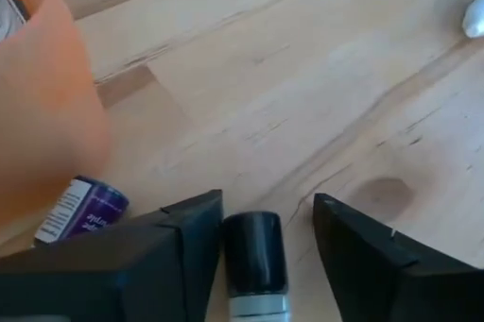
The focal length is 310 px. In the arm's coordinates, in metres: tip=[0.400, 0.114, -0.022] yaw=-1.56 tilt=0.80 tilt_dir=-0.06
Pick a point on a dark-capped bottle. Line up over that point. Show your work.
Dark-capped bottle: pixel (252, 264)
Spot straight below the gripper: (273, 203)
Offset right in the image ≈ -0.009 m
Offset up in the image ≈ -0.022 m
Image right, in the arm's axes = (cos(yaw), sin(yaw)) = (cos(-1.56), sin(-1.56)) = (0.011, -1.000)
Image up, in the arm's axes = (-sin(yaw), cos(yaw)) = (1.000, 0.011)
Move = offset right × image right + offset up × image up = -0.009 × (0.011, -1.000) + (-0.022) × (1.000, 0.011) = (-0.022, 0.009) m
New position = tip + move = (0.400, 0.114) + (-0.022, 0.009) = (0.378, 0.123) m
Length of the move = √((-0.022)² + 0.009²) = 0.024 m
Already lined up (within 0.02 m)? 0.024 ≥ 0.02, so no
